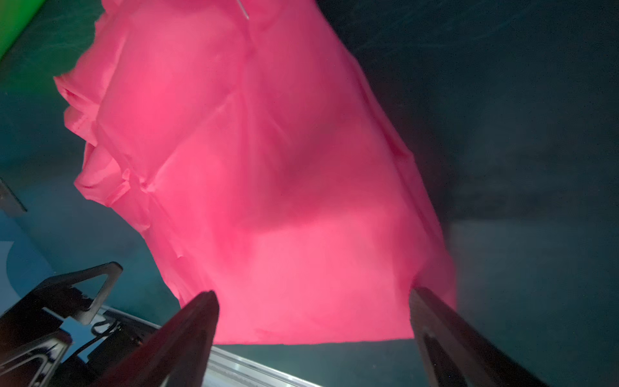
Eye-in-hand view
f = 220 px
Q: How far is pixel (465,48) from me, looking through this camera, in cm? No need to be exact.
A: 9 cm
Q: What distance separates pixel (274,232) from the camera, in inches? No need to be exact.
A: 5 in
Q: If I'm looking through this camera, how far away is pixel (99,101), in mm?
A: 131 mm
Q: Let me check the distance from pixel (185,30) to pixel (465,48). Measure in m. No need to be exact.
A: 0.12 m
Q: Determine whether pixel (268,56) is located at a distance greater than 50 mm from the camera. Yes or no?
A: yes
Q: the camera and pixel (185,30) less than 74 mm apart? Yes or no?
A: no
